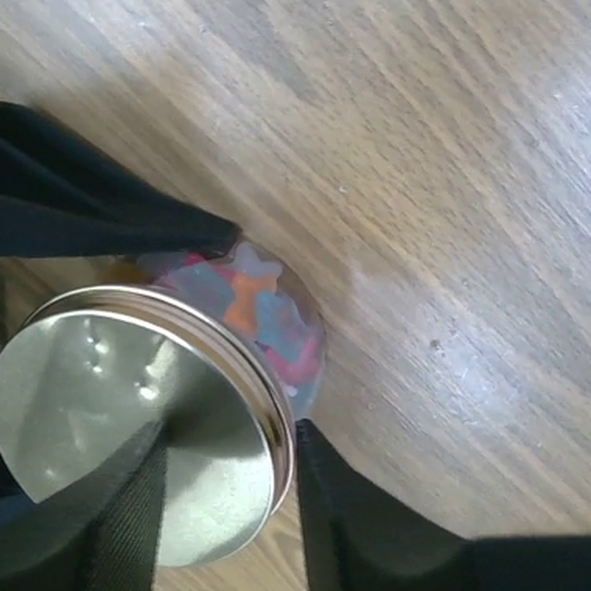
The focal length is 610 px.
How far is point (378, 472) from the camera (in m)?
0.223
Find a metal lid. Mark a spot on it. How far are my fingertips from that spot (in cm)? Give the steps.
Where the fingertips would meet: at (228, 431), depth ~ 14.9 cm
Metal lid: at (112, 358), depth ~ 14.5 cm
Forward = object depth - fingertip depth = 14.5 - 14.9 = -0.4 cm
Right of the fingertips ~ -2.7 cm
Down from the fingertips ~ -1.8 cm
Distance = sqrt(forward**2 + right**2 + down**2) = sqrt((-0.4)**2 + (-2.7)**2 + (-1.8)**2) = 3.3 cm
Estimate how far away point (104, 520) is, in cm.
9.0
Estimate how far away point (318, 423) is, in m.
0.220
